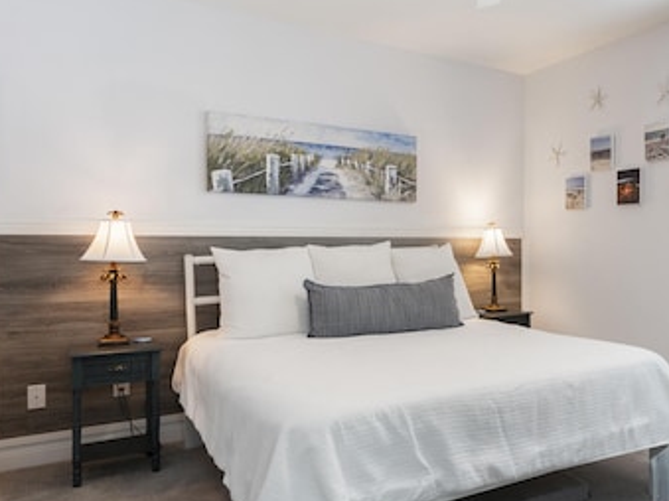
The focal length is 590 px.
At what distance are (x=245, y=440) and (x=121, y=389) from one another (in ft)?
5.68

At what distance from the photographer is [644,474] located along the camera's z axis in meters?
2.63

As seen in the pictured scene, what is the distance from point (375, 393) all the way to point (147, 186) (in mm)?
2182

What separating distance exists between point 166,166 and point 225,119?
1.45 ft

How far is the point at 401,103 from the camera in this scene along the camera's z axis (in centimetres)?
419

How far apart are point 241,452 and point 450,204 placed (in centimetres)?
279

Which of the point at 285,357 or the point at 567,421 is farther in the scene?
the point at 285,357

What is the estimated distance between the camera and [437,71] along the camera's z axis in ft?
14.1

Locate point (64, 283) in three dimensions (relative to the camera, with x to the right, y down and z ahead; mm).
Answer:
(-1365, 172, 3439)

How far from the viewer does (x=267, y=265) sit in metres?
3.38

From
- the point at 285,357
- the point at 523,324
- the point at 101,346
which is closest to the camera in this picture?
the point at 285,357

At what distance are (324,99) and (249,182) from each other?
75 centimetres

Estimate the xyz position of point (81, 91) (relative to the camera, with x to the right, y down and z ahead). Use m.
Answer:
(-1.30, -0.85, 3.49)

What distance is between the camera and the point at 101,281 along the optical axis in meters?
3.49

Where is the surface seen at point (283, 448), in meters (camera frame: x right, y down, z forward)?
(-0.13, 0.56, 1.73)

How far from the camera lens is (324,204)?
3.99 metres

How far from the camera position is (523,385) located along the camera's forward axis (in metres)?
2.04

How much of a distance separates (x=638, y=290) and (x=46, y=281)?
11.2ft

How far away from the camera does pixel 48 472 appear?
129 inches

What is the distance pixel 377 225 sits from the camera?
161 inches

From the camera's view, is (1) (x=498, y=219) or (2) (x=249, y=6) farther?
(1) (x=498, y=219)

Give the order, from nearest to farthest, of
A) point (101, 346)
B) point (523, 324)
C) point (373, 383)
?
point (373, 383) → point (101, 346) → point (523, 324)

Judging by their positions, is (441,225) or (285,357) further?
(441,225)
